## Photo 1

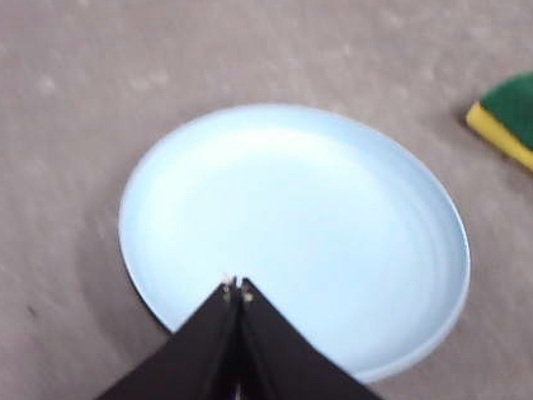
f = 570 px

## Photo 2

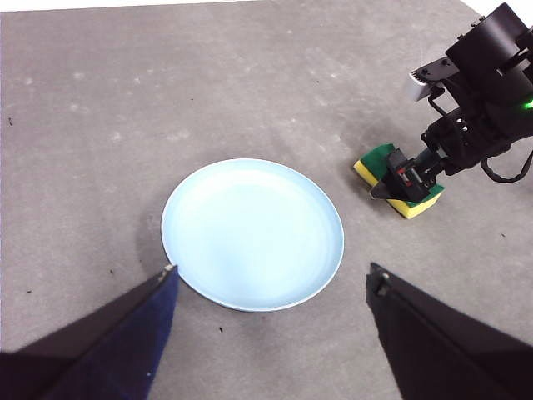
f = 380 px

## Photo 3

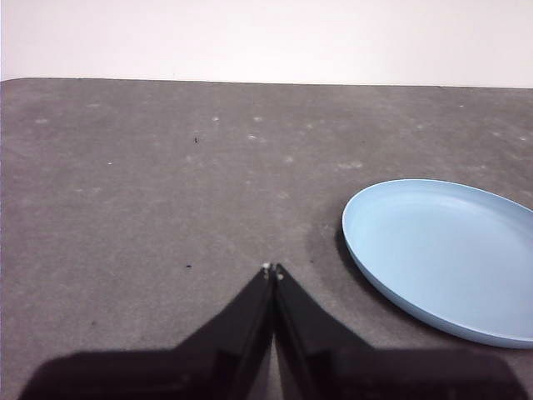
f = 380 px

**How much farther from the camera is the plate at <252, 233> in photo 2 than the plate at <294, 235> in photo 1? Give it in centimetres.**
7.4

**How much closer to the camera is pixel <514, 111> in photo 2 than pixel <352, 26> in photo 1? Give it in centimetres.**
19.9

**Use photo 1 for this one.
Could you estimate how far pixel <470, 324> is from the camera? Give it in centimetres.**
33.4

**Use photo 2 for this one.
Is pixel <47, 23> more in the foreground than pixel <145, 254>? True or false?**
false

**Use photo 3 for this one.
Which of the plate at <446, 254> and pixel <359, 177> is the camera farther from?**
pixel <359, 177>

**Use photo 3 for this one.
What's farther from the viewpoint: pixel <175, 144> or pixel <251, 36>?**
pixel <251, 36>

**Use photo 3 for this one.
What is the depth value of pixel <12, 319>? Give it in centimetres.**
24.8

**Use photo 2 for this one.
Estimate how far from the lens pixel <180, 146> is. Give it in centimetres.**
50.4

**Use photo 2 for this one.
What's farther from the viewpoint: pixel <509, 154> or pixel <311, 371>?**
pixel <509, 154>

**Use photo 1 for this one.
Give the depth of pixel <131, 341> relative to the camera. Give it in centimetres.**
30.3

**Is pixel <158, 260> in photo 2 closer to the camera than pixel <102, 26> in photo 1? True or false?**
true

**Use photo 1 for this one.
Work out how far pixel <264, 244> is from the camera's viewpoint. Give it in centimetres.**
34.9

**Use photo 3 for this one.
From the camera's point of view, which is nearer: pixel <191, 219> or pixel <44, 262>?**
pixel <44, 262>

